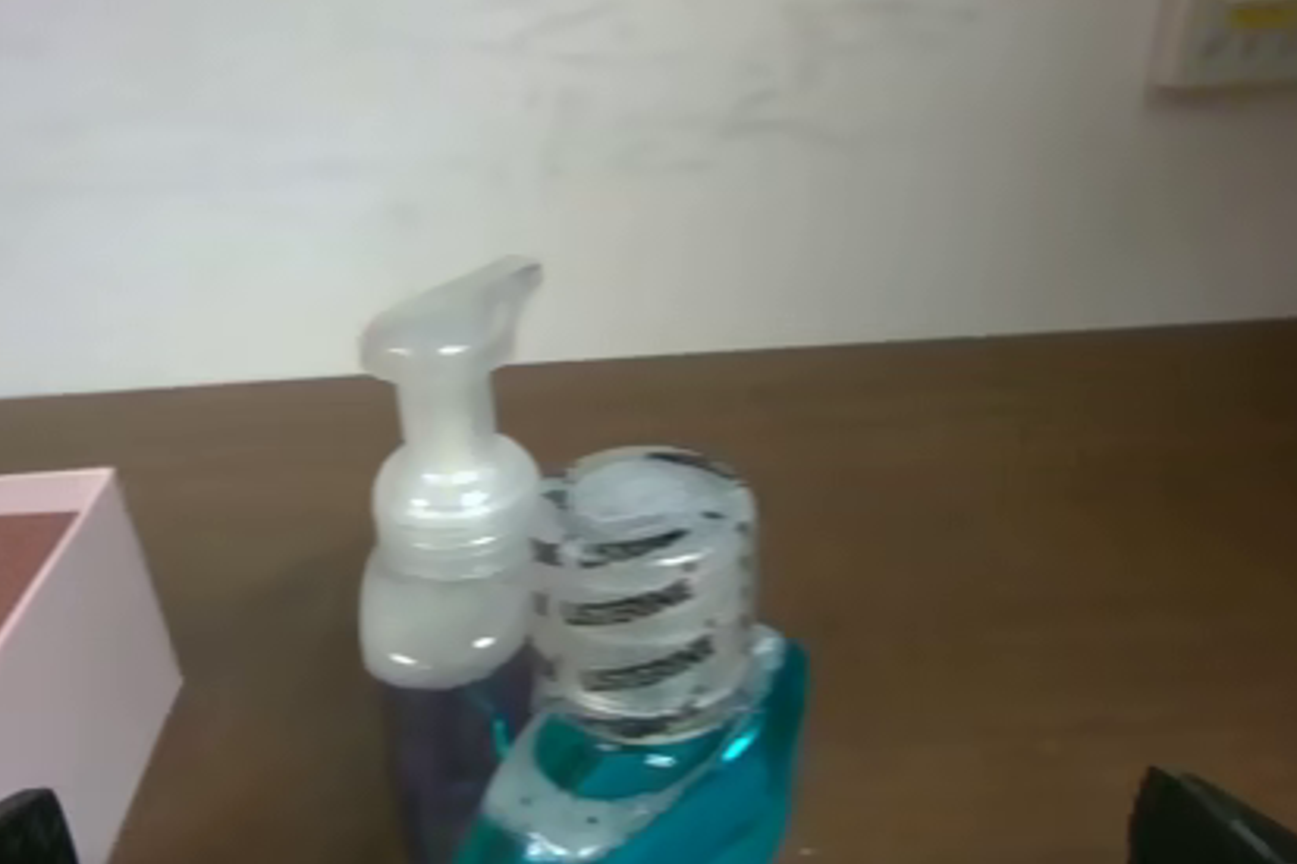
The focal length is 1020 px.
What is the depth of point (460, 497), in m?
0.239
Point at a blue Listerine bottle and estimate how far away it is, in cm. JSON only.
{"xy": [617, 853], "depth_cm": 14.3}
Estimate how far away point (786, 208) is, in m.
0.586
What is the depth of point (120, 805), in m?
0.323
